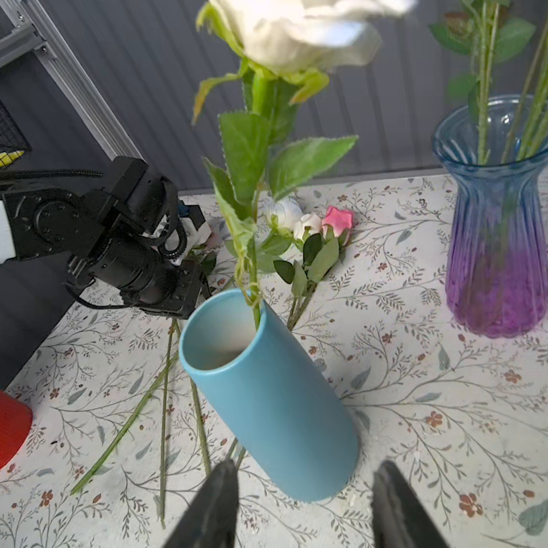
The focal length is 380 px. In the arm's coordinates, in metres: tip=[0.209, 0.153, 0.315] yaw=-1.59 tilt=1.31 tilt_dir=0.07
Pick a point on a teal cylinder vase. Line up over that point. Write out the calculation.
Teal cylinder vase: pixel (254, 373)
Where the gripper would land: below the image
Error right in the image ≈ -0.069 m
Error up in the image ≈ 0.108 m
Image right, in the arm's axes = (cos(yaw), sin(yaw)) = (cos(-1.59), sin(-1.59)) = (-0.019, -1.000)
Image up, in the arm's axes = (-sin(yaw), cos(yaw)) = (1.000, -0.019)
Move = error right × image right + error up × image up = -0.069 × (-0.019, -1.000) + 0.108 × (1.000, -0.019) = (0.109, 0.067) m
New position = tip + move = (0.209, 0.153) + (0.109, 0.067) = (0.318, 0.220) m
Distance to move = √(0.109² + 0.067²) = 0.128 m
Lined up before moving (within 0.02 m)? 0.128 ≥ 0.02, so no
